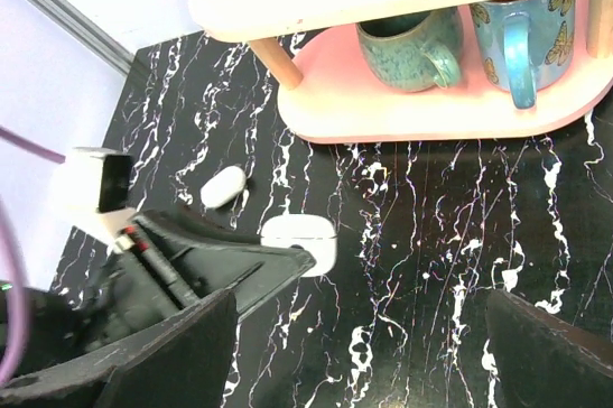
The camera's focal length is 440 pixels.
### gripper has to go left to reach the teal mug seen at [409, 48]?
no

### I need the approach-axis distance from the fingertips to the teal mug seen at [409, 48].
I'd say 0.329m.

